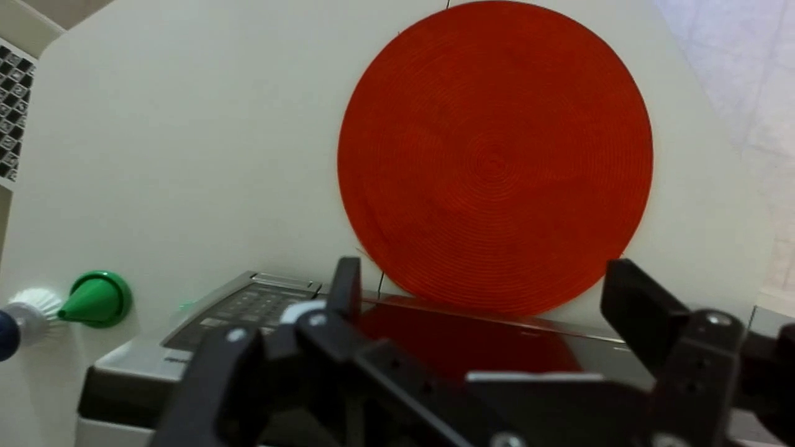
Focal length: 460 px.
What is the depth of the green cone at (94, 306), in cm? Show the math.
Physical size ≈ 6.3 cm
Edges: (90, 326), (103, 271)
Apparent size = √((103 − 90)² + (326 − 271)²) = 57 px
Distance = focal length × physical size ÷ apparent size = 460 × 6.3 ÷ 57 = 50.8 cm
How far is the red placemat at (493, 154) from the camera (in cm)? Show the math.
Physical size ≈ 37.1 cm
Edges: (342, 125), (650, 184)
Apparent size = √((650 − 342)² + (184 − 125)²) = 314 px
Distance = focal length × physical size ÷ apparent size = 460 × 37.1 ÷ 314 = 54.4 cm
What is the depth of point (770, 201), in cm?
129.2
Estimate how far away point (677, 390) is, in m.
0.083
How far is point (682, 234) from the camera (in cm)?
55.0
